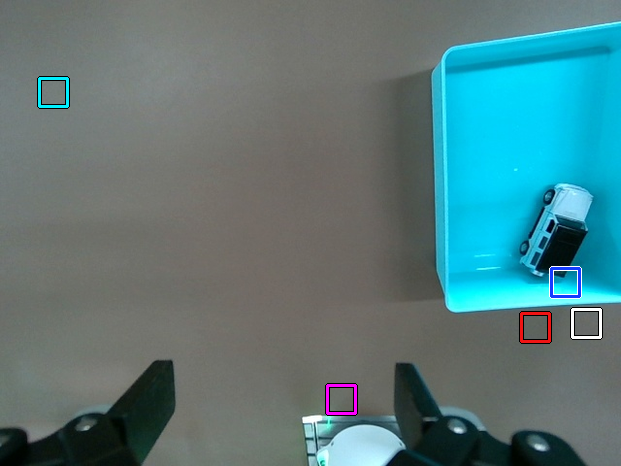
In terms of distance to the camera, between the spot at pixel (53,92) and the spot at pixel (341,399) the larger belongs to the spot at pixel (341,399).
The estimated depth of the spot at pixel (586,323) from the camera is 58.9 centimetres.
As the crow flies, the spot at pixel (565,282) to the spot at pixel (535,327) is 11.1 centimetres.
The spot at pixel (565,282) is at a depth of 52.6 centimetres.
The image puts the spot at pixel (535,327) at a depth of 60.0 centimetres.
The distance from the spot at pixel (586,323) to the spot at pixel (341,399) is 42.2 centimetres.
